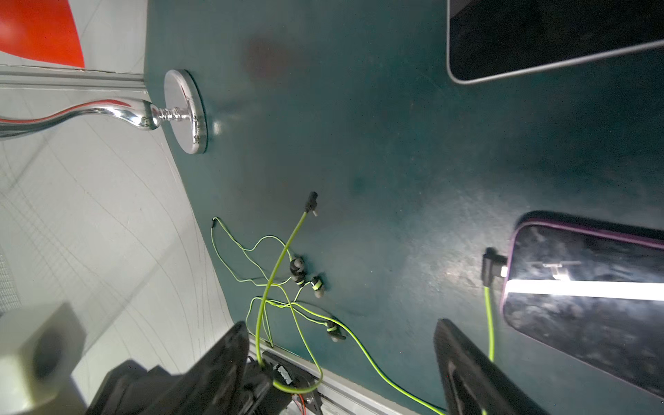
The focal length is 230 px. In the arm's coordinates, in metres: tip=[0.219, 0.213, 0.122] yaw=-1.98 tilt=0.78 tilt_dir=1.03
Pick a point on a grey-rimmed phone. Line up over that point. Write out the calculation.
Grey-rimmed phone: pixel (538, 35)
Going straight down, the gripper lands at: (447, 235)
Gap right in the image ≈ 0.025 m
Gap up in the image ≈ 0.113 m
Image right, in the arm's axes = (cos(yaw), sin(yaw)) = (cos(-1.98), sin(-1.98)) = (-0.398, -0.917)
Image up, in the arm's axes = (-sin(yaw), cos(yaw)) = (0.917, -0.398)
Move = gap right × image right + gap up × image up = 0.025 × (-0.398, -0.917) + 0.113 × (0.917, -0.398) = (0.094, -0.068) m
Target = tip + move = (0.219, 0.213) + (0.094, -0.068) = (0.313, 0.145) m
Length of the move = √(0.094² + (-0.068)²) = 0.116 m
Lined up to begin with (within 0.02 m)? 0.116 ≥ 0.02, so no
